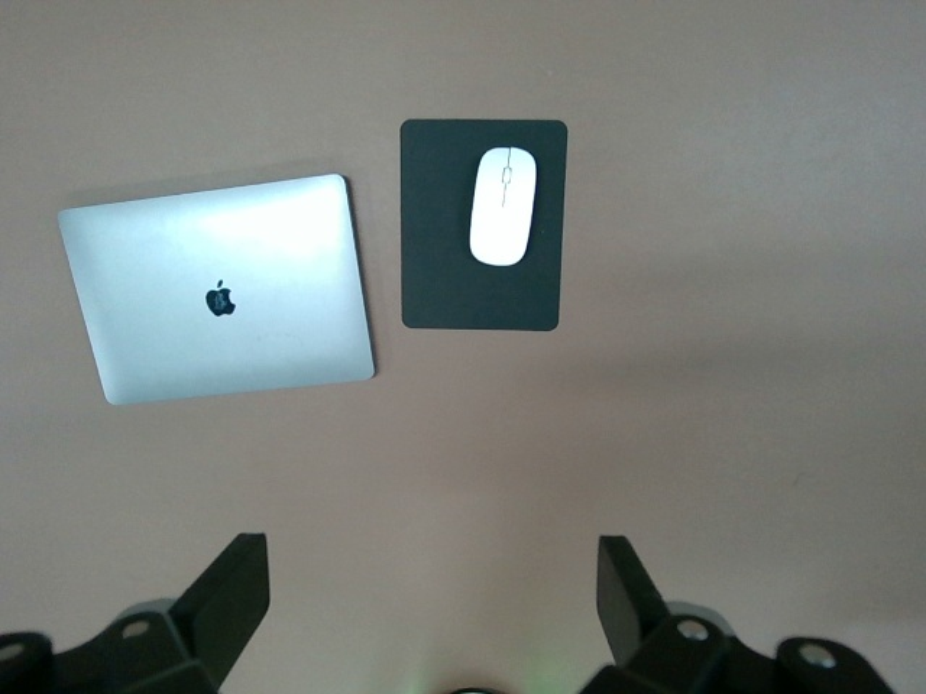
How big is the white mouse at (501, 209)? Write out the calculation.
Real size ≈ 11.3 cm
Endpoints: (495, 265), (509, 148)
Apparent size = √((509 − 495)² + (265 − 148)²) = 118 px
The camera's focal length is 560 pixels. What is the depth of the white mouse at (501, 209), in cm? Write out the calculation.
Depth = focal length × real size / apparent size = 560 × 11.3 / 118 = 53.6 cm
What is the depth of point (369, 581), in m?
0.67
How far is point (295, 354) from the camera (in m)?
0.60
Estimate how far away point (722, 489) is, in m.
0.62
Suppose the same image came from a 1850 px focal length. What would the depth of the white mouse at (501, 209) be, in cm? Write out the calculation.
Depth = focal length × real size / apparent size = 1850 × 11.3 / 118 = 177.2 cm
